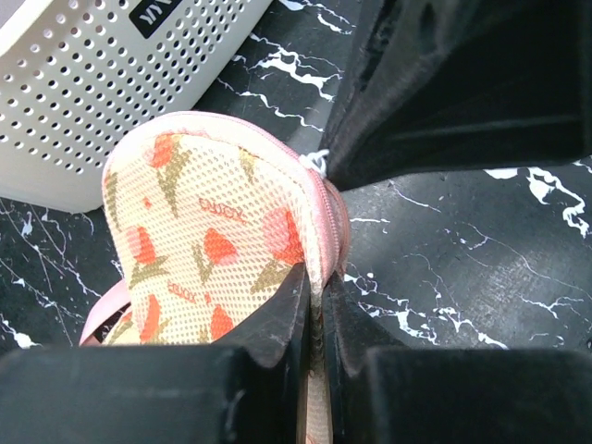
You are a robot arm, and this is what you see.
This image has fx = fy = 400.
Would the pink strap at (115, 300) survive a crop that discards the left half of the image? no
Suppose you stand behind the camera facing the same way. Which shoulder, left or right, is the white basket at (44, 94) closer to? left
